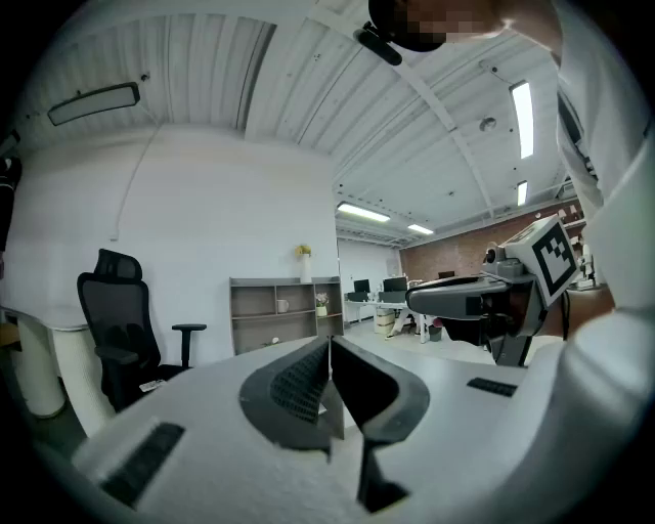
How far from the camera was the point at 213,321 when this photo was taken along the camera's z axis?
907 mm

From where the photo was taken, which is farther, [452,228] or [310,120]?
[452,228]

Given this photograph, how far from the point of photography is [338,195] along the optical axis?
2833 mm

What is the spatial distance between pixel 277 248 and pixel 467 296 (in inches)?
50.39

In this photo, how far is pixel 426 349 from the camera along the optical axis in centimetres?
212.8

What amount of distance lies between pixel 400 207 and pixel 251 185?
3.214 meters

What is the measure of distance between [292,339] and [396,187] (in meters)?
2.889

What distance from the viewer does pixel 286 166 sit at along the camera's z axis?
56.89 inches

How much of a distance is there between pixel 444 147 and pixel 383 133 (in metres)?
0.937

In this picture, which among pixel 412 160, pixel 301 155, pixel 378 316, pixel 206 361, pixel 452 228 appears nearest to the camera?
pixel 206 361

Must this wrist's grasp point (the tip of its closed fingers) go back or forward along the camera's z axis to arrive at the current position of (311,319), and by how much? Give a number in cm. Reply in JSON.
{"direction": "forward", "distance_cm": 112.8}

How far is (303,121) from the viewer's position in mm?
1325

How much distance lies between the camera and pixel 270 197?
1.302 metres

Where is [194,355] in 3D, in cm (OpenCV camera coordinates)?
(-92.9, 66.4, 78.2)

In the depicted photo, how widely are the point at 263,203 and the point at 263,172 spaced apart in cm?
34.8

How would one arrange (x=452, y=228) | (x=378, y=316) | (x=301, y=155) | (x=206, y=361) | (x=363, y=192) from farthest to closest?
(x=452, y=228) > (x=378, y=316) > (x=363, y=192) > (x=301, y=155) > (x=206, y=361)

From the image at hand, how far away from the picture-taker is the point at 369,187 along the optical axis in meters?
2.583

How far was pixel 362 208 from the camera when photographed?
97.81 inches

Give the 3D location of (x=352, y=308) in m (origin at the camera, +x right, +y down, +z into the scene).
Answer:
(0.757, 1.451, 4.561)

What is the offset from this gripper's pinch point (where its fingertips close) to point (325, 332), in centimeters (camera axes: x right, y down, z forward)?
(-2.4, 58.9, 121.1)

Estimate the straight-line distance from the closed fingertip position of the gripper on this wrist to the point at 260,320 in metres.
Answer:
1.162

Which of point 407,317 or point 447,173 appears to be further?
point 407,317

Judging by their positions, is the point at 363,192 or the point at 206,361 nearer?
the point at 206,361

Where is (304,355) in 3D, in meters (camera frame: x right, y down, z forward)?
(-0.013, 0.053, 0.079)

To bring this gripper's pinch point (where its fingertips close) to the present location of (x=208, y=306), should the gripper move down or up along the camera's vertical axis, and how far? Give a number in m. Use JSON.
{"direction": "down", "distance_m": 0.268}

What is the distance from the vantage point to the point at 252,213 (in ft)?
3.912

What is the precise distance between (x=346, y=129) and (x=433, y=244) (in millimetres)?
5059
